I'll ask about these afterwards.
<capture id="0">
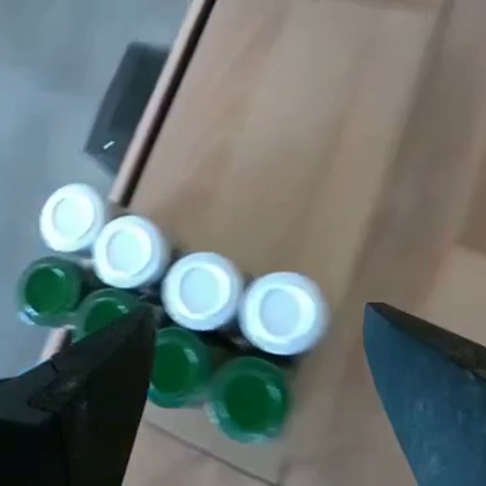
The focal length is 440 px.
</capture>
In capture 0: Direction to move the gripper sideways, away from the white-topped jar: right.
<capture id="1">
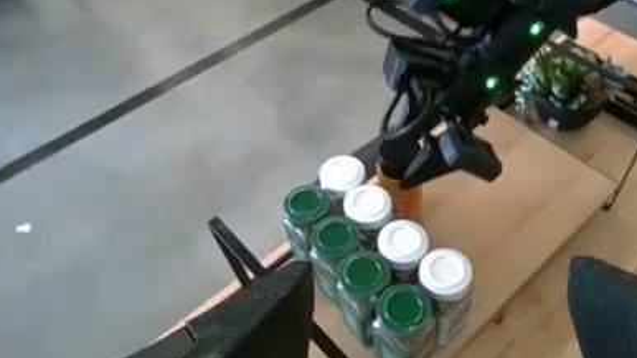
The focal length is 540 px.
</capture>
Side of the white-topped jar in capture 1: right.
